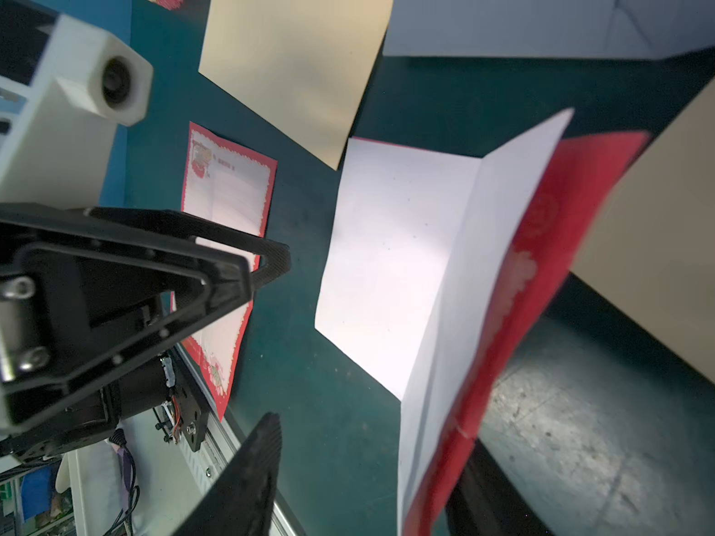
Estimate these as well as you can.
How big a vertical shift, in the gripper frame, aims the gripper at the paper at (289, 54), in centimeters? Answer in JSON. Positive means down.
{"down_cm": -11.2}
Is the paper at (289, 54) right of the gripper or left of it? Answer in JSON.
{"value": "left"}
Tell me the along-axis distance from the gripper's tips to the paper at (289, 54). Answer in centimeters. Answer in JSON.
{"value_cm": 19.6}
